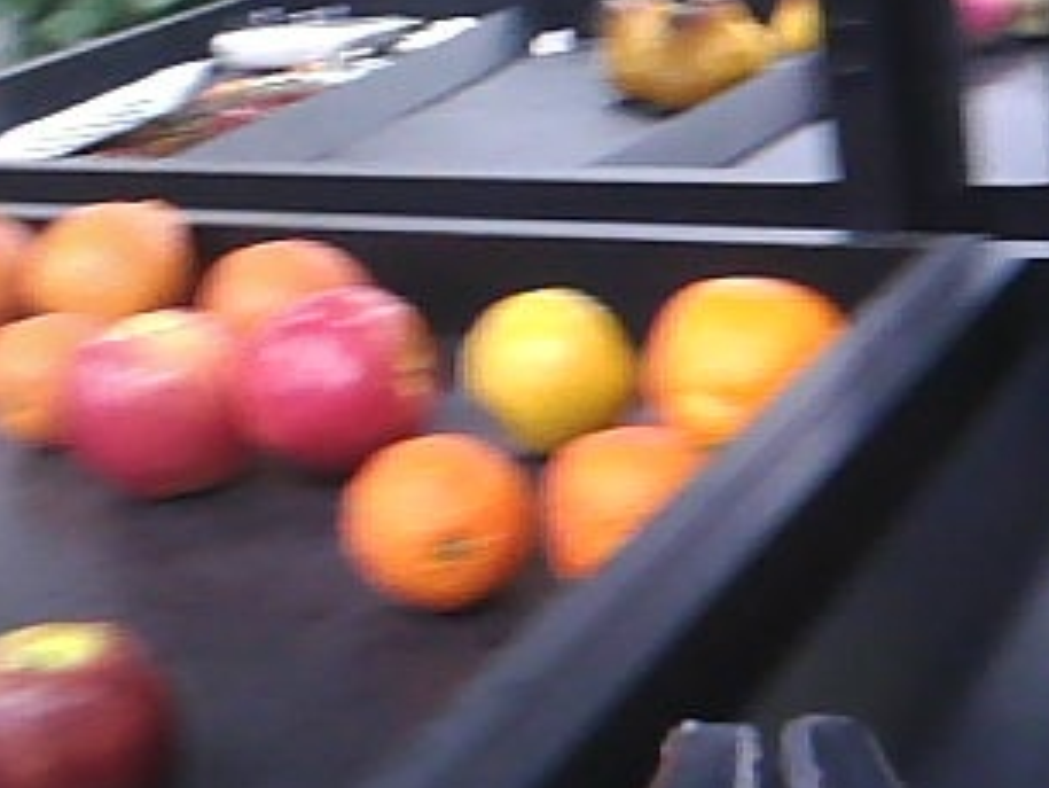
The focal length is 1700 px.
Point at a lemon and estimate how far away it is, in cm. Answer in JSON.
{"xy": [545, 359], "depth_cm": 83.0}
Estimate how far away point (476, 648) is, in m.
0.699
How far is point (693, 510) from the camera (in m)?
0.642
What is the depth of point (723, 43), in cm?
150.7
